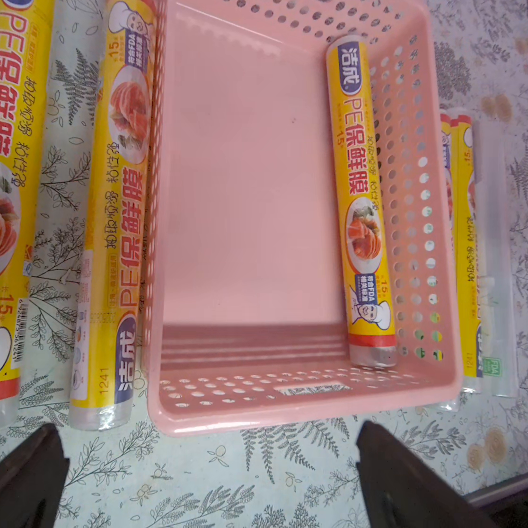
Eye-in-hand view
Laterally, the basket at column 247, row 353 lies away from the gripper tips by 1.0 in to the right.
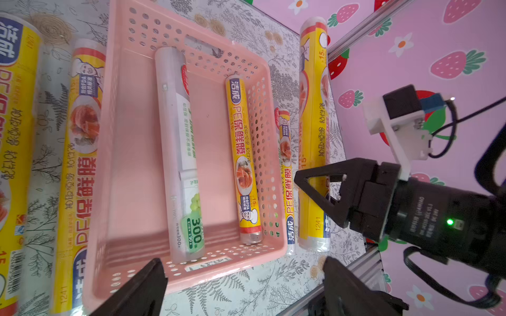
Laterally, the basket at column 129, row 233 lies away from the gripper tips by 6.3 in to the left.
